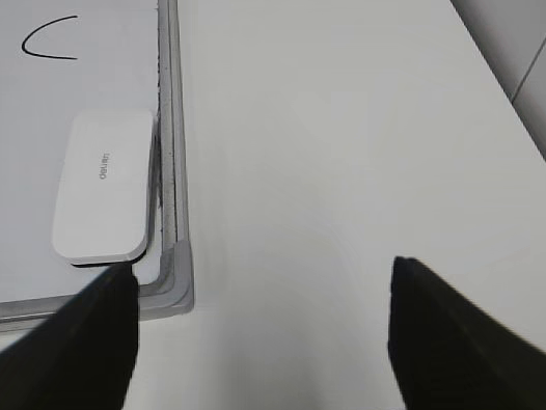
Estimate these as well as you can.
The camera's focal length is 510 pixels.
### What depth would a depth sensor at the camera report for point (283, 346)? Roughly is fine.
Approximately 332 millimeters.

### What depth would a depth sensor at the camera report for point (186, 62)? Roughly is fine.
Approximately 478 millimeters.

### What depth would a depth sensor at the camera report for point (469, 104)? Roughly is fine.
Approximately 450 millimeters.

